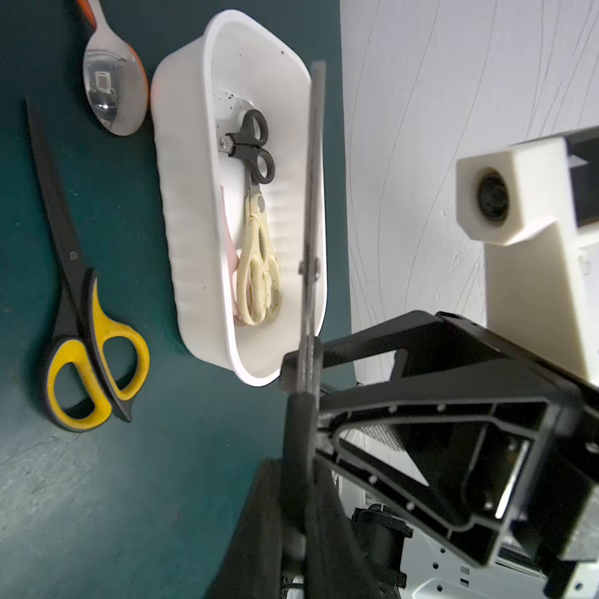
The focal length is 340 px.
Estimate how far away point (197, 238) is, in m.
0.21
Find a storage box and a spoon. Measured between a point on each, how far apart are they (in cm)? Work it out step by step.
Storage box: at (183, 207), depth: about 21.7 cm
Spoon: at (114, 89), depth: about 19.9 cm
Offset across the image: about 7.1 cm
Depth offset = 21.7 - 19.9 = 1.8 cm
Distance = sqrt(offset across the image^2 + depth offset^2) = sqrt(7.1^2 + 1.8^2) = 7.3 cm
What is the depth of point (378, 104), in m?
0.56
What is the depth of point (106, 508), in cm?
21.5
